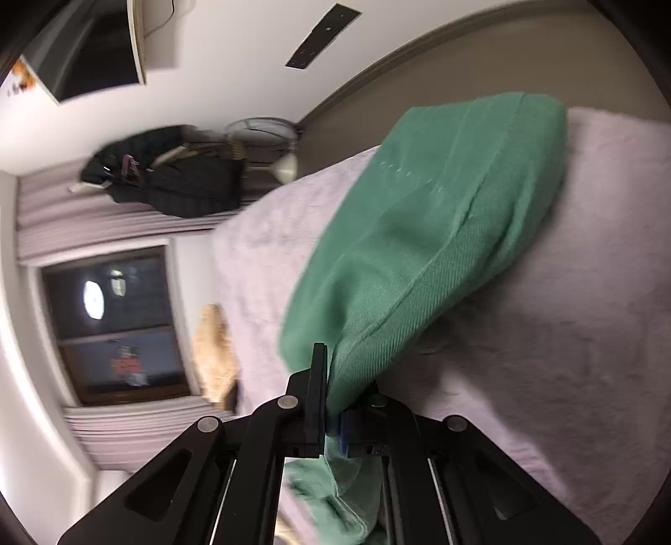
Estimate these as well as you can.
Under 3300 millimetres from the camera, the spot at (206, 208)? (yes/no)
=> Yes.
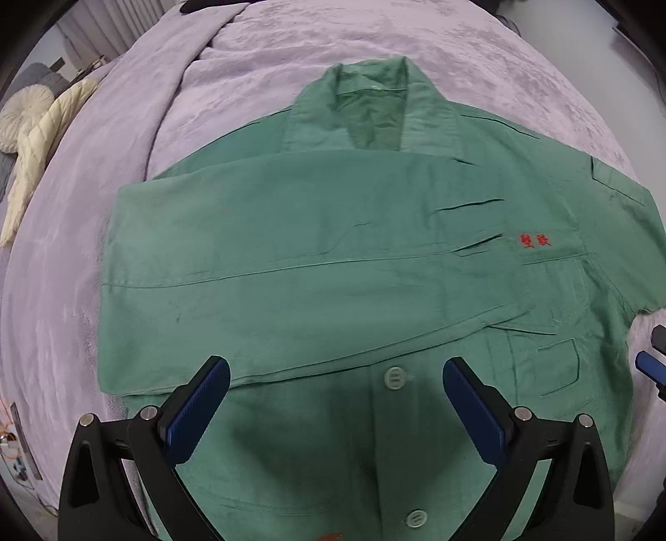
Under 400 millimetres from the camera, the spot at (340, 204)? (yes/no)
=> Yes.
